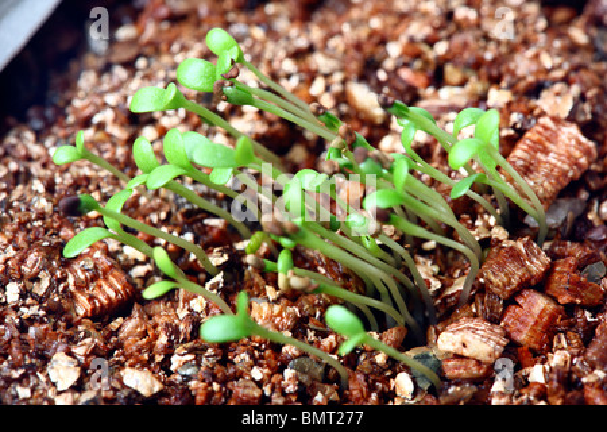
Query: How far do you reckon the brown bark piece near x=552, y=157 is from the spot at pixel x=246, y=39?
Result: 5.6 centimeters
Query: How far do you reckon the pebble near x=140, y=381 is from the spot at pixel x=197, y=305?
Result: 1.4 centimeters
Query: How far do you reckon the spot at pixel x=159, y=344 is from the spot at pixel x=258, y=312?
Result: 1.3 centimeters
Query: Which is the more distant of the spot at pixel x=246, y=39 and the brown bark piece near x=552, y=157?
Result: the spot at pixel x=246, y=39
Query: What's the depth of the pebble near x=140, y=381 in this frame?
Result: 10.7 centimeters
